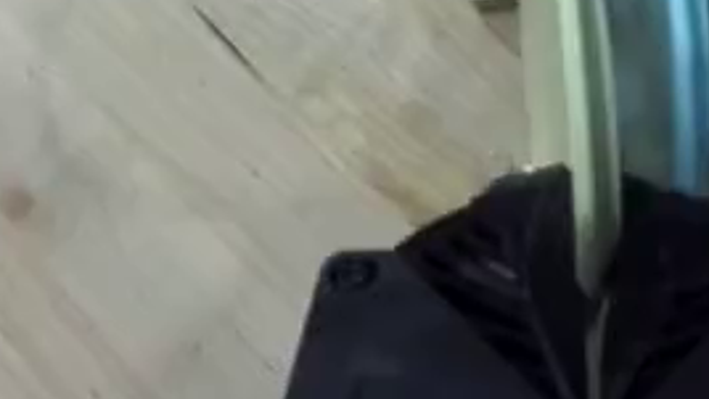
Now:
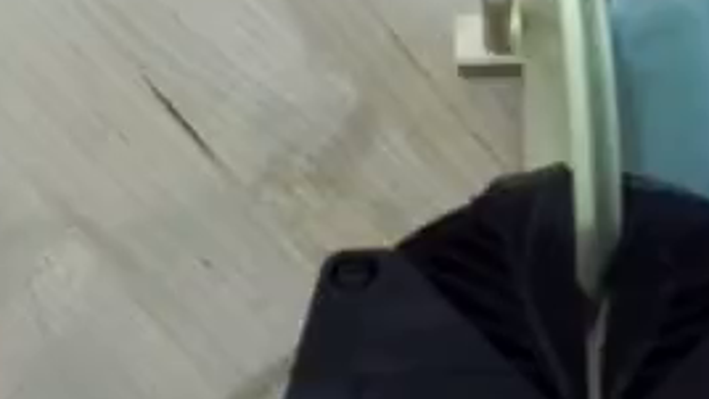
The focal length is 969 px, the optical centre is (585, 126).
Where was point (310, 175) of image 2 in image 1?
[345, 83]
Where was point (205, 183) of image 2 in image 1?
[249, 97]
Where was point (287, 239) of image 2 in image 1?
[326, 145]
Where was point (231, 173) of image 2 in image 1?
[272, 86]
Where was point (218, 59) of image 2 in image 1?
out of view
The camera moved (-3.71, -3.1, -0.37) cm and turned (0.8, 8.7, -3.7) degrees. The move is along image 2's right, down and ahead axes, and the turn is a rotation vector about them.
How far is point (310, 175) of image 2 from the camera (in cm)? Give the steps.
In image 1: (345, 83)
Lens distortion: small
Corrected for the turn = (345, 83) rotated by (-0.8, -8.7, 3.7) degrees = (185, 74)
Parallax in x = 185 - 310 = -125 px
Pixels from centre = 185 - 585 = -400 px
Depth = (focal length * move right - pixels from centre * move ahead) / parallax = (969 * (-3.71) - (-400) * (-0.37)) / (-125) = (-3594.99 - 148) / (-125) = -3742.99 / (-125) = 29.9 cm
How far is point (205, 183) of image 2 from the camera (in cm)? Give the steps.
In image 1: (249, 97)
Lens distortion: small
Corrected for the turn = (249, 97) rotated by (-0.8, -8.7, 3.7) degrees = (76, 81)
Parallax in x = 76 - 205 = -129 px
Pixels from centre = 76 - 585 = -509 px
Depth = (focal length * move right - pixels from centre * move ahead) / parallax = (969 * (-3.71) - (-509) * (-0.37)) / (-129) = (-3594.99 - 188.33) / (-129) = -3783.32 / (-129) = 29.3 cm
